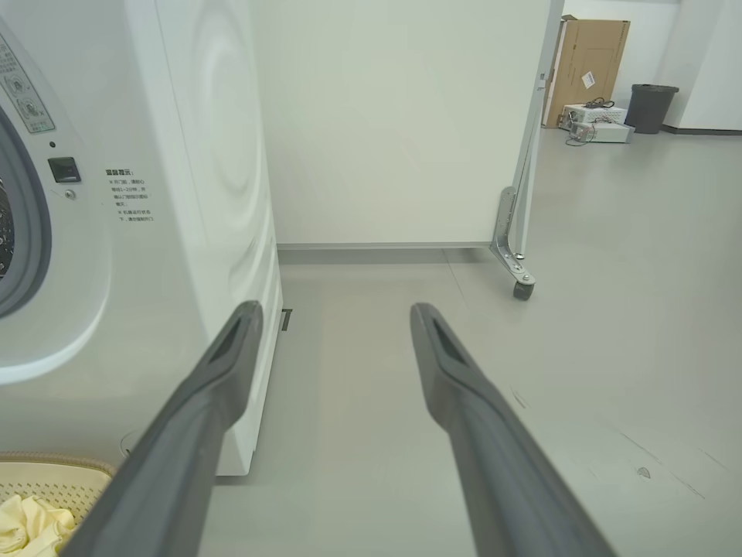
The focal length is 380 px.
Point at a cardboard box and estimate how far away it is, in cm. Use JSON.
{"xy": [588, 70], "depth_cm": 252.7}
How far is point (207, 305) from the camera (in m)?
0.378
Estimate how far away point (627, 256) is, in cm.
105.8
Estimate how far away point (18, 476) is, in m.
0.439
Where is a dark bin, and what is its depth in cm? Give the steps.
Location: (650, 104)
Opposite edges: (629, 104), (666, 112)
Size in the image = sqrt((666 - 629)^2 + (112 - 104)^2) = 38 px
Actual size ≈ 23.4 cm
Depth = focal length * actual size / size in the image = 380 * 23.4 / 38 = 234.0 cm
